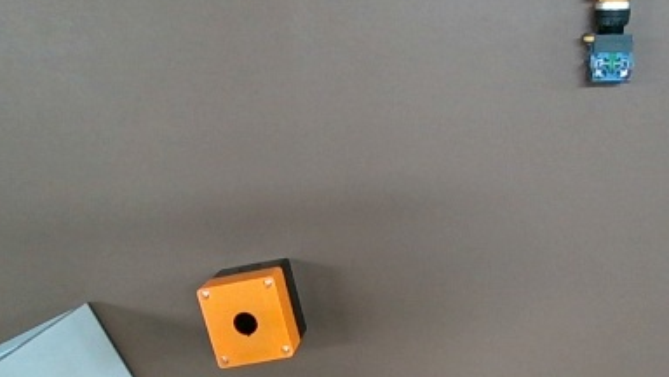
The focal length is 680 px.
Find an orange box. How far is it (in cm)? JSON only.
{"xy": [250, 302], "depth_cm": 59.7}
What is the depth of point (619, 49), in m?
0.561
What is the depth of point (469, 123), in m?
0.608
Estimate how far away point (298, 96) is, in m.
0.608
